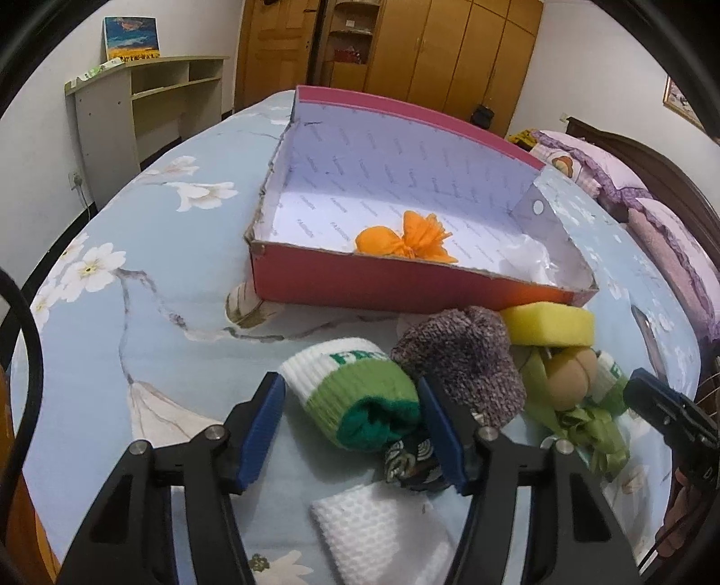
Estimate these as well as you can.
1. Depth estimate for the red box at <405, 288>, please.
Approximately 149 millimeters.
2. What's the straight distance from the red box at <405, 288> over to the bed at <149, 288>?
Looks like 155 millimeters.
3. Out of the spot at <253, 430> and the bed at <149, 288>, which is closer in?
That would be the spot at <253, 430>.
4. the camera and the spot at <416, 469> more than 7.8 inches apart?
no
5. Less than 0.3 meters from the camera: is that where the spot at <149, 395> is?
yes
